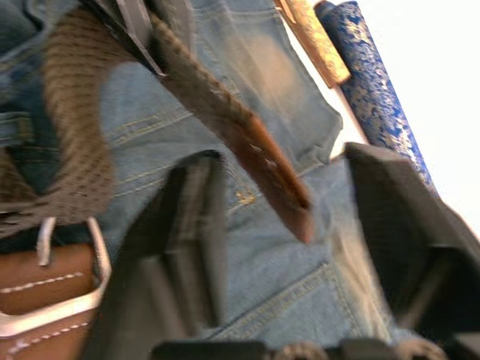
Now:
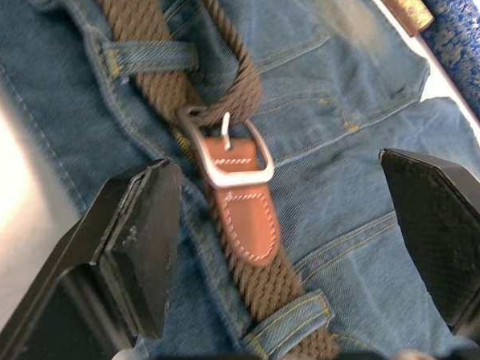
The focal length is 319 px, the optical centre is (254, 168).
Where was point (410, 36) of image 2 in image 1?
[329, 87]
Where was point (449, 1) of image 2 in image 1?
[363, 61]
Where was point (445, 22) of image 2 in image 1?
[359, 80]
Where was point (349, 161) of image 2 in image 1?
[234, 241]
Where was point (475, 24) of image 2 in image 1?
[384, 86]
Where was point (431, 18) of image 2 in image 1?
[348, 73]
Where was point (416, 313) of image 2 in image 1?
out of view
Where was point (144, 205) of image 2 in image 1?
on the gripper
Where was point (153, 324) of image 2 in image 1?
on the gripper
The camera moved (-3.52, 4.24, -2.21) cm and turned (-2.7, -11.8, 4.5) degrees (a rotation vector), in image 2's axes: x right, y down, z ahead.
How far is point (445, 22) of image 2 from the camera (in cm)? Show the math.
In image 1: (359, 80)
Lens distortion: small
Corrected for the turn = (359, 80) rotated by (2.7, 11.8, -4.5) degrees = (432, 43)
Shift in y = 43 - 22 = 21 px
Pixels from centre = 43 - 168 = -125 px
Depth = (focal length * move down - pixels from centre * move ahead) / shift = (319 * 4.24 - (-125) * (-2.21)) / 21 = (1352.56 - 276.25) / 21 = 1076.31 / 21 = 51.3 cm
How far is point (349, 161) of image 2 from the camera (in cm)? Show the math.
In image 1: (234, 241)
Lens distortion: small
Corrected for the turn = (234, 241) rotated by (2.7, 11.8, -4.5) degrees = (305, 225)
Shift in y = 225 - 161 = 64 px
Pixels from centre = 225 - 168 = 57 px
Depth = (focal length * move down - pixels from centre * move ahead) / shift = (319 * 4.24 - 57 * (-2.21)) / 64 = (1352.56 - (-125.97)) / 64 = 1478.53 / 64 = 23.1 cm
